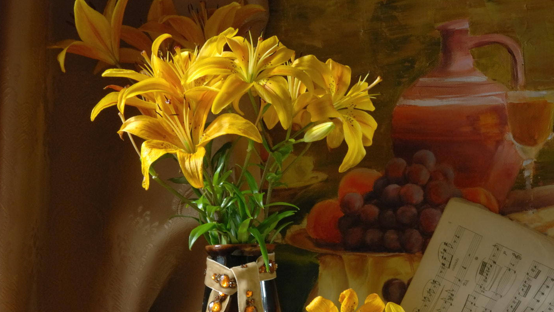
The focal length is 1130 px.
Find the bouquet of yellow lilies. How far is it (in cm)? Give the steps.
Position in the image: (211, 108)
Edge pixels: (76, 21), (343, 171)
Size in the image = sqrt((343 - 76)^2 + (171 - 21)^2) = 306 px
Actual size ≈ 42.8 cm
Distance = focal length * actual size / size in the image = 1130 * 42.8 / 306 = 158.1 cm
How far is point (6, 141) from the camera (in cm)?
172.7
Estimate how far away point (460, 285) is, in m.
1.73
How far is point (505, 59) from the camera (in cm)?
173.8
